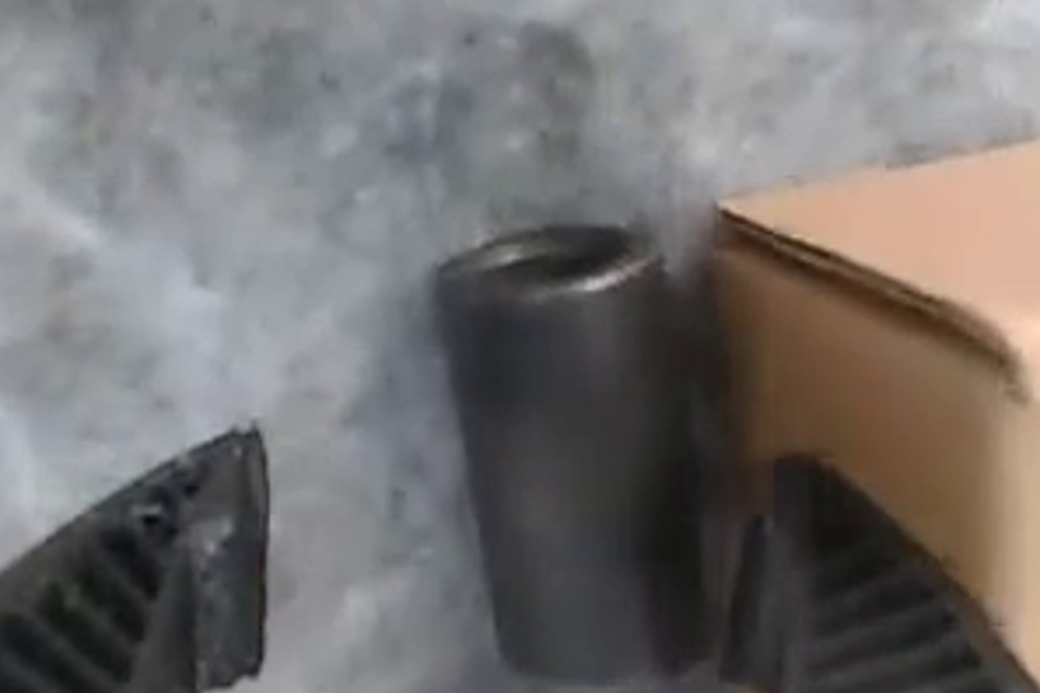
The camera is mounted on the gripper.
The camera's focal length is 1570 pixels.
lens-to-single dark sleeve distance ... 5 inches.
